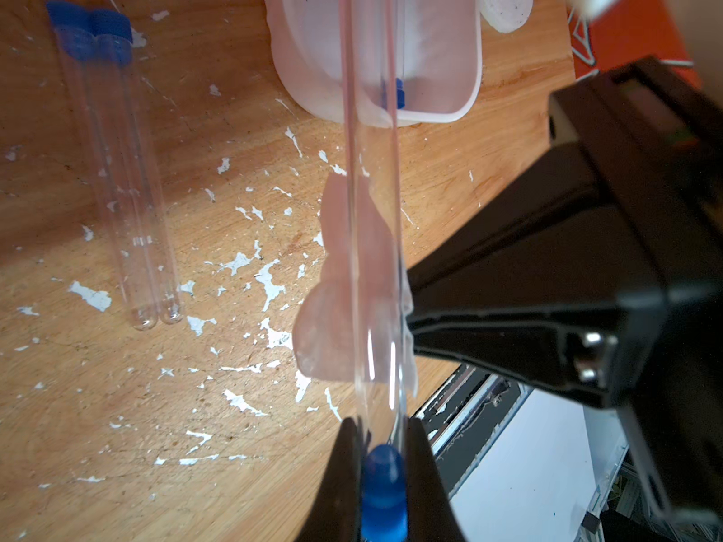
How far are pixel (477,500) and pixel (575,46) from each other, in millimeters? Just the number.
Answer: 688
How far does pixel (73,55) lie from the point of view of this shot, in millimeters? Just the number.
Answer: 171
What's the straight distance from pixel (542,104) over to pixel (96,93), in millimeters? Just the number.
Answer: 471
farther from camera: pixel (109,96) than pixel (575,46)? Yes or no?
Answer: No.
